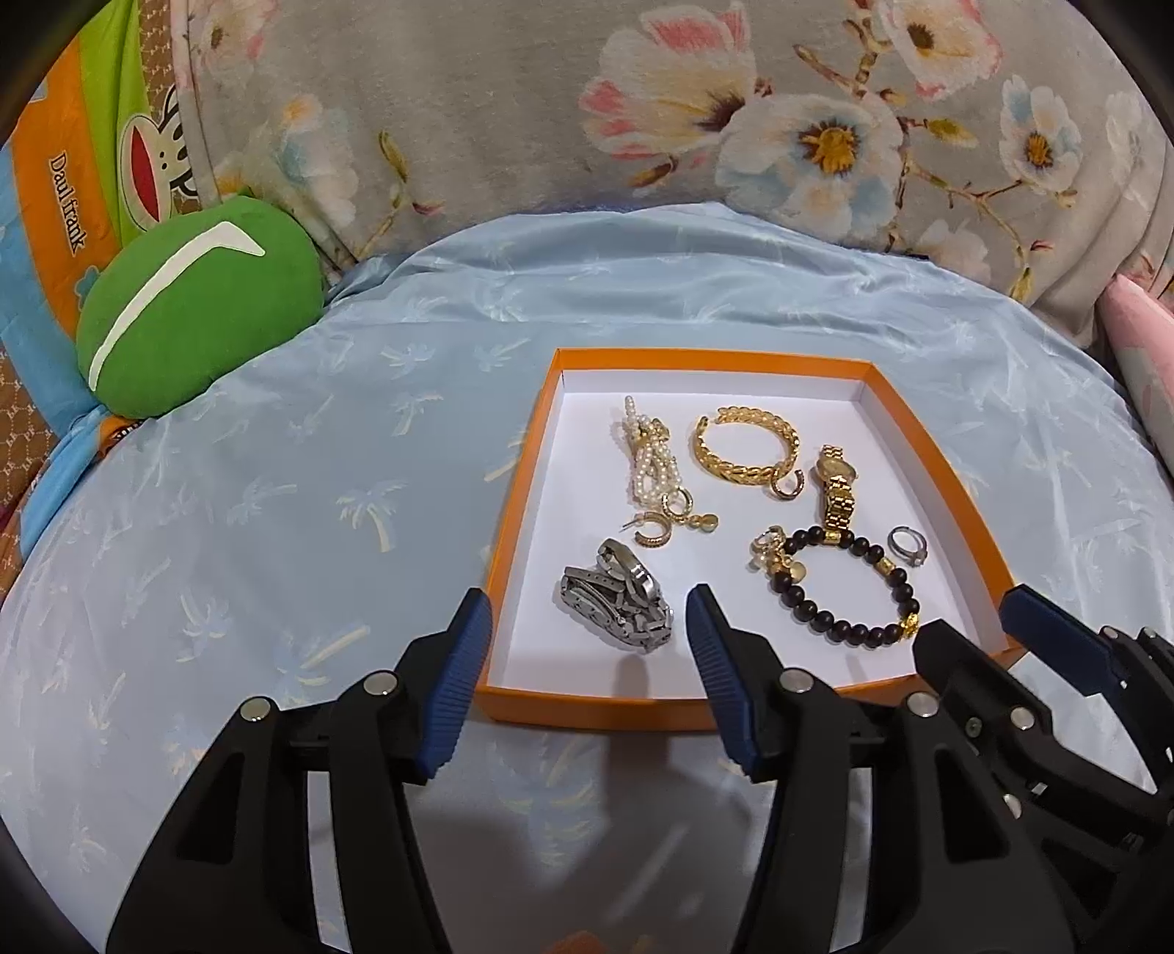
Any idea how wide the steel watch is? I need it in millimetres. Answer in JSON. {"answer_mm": 39}
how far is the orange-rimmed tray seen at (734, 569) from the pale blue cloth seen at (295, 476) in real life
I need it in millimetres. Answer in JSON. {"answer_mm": 252}
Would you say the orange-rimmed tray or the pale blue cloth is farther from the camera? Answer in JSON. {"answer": "pale blue cloth"}
